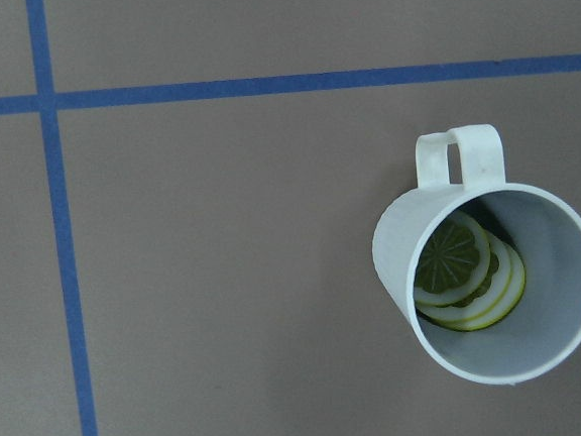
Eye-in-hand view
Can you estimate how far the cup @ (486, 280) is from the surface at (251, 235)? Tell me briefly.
Close to 5 in.
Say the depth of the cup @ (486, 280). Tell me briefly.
That's 10 in.
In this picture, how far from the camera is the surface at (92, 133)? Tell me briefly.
It's about 11 in away.
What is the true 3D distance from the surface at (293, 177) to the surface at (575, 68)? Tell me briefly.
Just about 7 in.
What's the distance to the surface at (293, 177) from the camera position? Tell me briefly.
The surface at (293, 177) sits about 11 in away.
